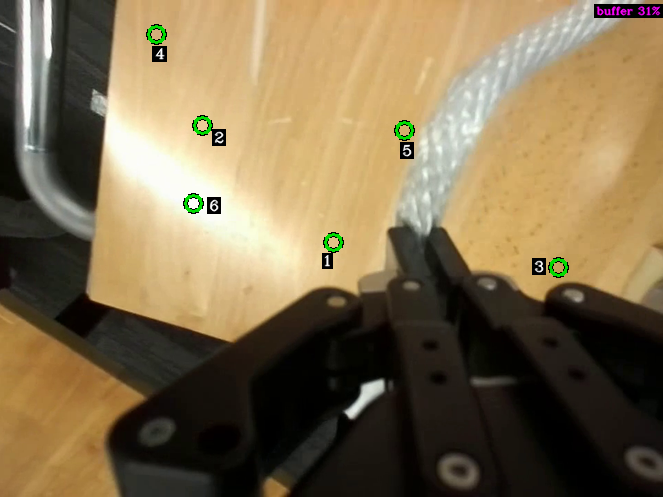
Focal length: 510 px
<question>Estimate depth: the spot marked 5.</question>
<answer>approx. 28.0 centimetres</answer>
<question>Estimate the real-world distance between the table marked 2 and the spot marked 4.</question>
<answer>approx. 5.3 centimetres</answer>
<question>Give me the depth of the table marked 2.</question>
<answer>approx. 29.6 centimetres</answer>
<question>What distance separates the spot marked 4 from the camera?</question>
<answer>approx. 28.2 centimetres</answer>
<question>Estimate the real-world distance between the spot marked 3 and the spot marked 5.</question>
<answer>approx. 12.3 centimetres</answer>
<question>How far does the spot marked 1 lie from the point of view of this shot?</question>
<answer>approx. 31.1 centimetres</answer>
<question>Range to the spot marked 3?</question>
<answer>approx. 29.8 centimetres</answer>
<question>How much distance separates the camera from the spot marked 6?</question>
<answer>approx. 31.4 centimetres</answer>
